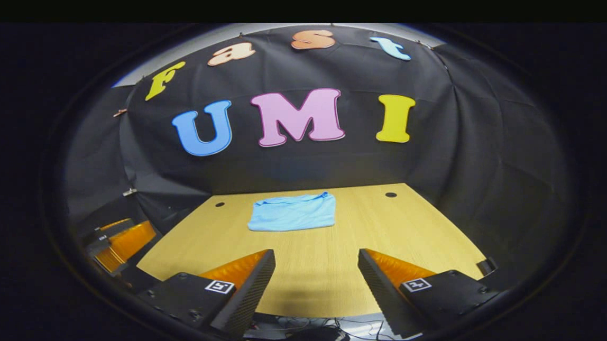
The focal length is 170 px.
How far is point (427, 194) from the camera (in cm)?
84.1
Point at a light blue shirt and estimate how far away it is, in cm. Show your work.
Location: (305, 211)
Edges: (251, 217), (335, 208)
Size in pixels = √((335 - 251)² + (217 - 208)²) = 84 px
Physical size ≈ 36.3 cm
Depth = focal length · physical size / size in pixels = 170 · 36.3 / 84 = 73.5 cm
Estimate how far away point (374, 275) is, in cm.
10.7
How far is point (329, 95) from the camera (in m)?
0.57
